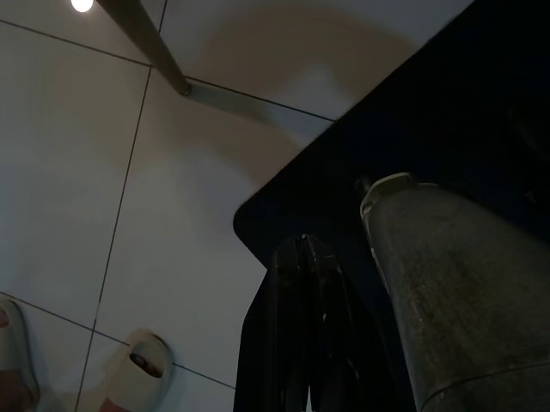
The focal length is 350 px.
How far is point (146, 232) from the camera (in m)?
0.633
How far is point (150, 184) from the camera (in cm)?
61.6
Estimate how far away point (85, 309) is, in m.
0.669
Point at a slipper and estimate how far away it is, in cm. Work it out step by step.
Location: (134, 390)
Edge pixels: (121, 363), (167, 386)
Span in pixels = sqrt((167 - 121)**2 + (386 - 363)**2) = 51 px
Actual span ~ 9.6 cm
Depth = focal length * actual span / span in pixels = 350 * 9.6 / 51 = 65.9 cm
